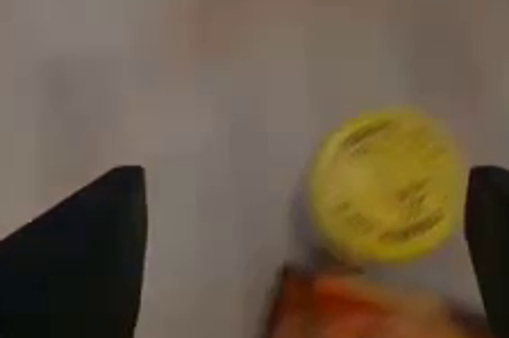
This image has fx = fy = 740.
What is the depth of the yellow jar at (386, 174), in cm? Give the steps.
True span ~ 4.7 cm
Endpoints: (386, 110), (386, 262)
Span in pixels = 262 - 110 = 152 px
Distance from the camera = focal length * true span / span in pixels = 740 * 4.7 / 152 = 22.9 cm
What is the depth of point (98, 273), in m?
0.080
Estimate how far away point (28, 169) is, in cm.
34.1
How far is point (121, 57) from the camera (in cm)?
35.6
